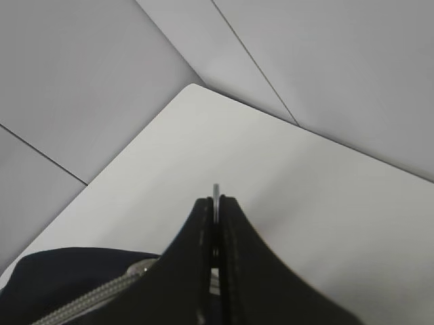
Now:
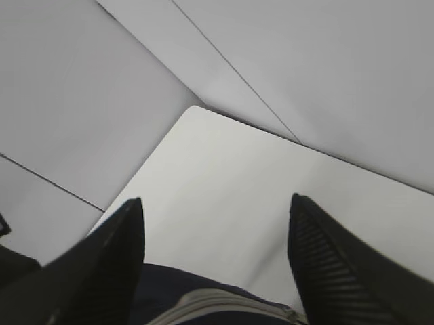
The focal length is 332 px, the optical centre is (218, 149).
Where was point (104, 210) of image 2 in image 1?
[87, 184]
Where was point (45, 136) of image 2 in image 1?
[33, 99]
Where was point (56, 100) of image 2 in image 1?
[47, 62]
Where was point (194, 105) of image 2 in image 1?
[192, 83]
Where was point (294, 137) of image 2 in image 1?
[292, 119]
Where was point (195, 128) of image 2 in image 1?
[190, 106]
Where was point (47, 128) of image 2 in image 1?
[35, 92]
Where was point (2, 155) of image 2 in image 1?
out of view
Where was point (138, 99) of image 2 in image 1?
[134, 71]
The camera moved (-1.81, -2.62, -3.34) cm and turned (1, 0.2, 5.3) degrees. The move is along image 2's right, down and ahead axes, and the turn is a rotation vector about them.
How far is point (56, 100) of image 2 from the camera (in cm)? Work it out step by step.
Same point in image 1: (47, 62)
Lens distortion: small
Without the rotation = (47, 62) rotated by (-1, -0.2, -5.3) degrees = (39, 84)
Parallax in x = 39 − 56 = -17 px
Pixels from centre = 39 − 218 = -179 px
Depth = (focal length × move right − pixels from centre × move ahead) / parallax = (332 × (-1.81) − (-179) × (-3.34)) / (-17) = (-600.92 − 597.86) / (-17) = -1198.78 / (-17) = 70.5 cm
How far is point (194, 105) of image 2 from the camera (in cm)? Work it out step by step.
Same point in image 1: (192, 83)
Lens distortion: small
Without the rotation = (192, 83) rotated by (-1, -0.2, -5.3) degrees = (185, 92)
Parallax in y = 92 − 105 = -13 px
Pixels from centre = 92 − 149 = -57 px
Depth = (focal length × move down − pixels from centre × move ahead) / parallax = (332 × (-2.62) − (-57) × (-3.34)) / (-13) = (-869.84 − 190.38) / (-13) = -1060.22 / (-13) = 81.6 cm
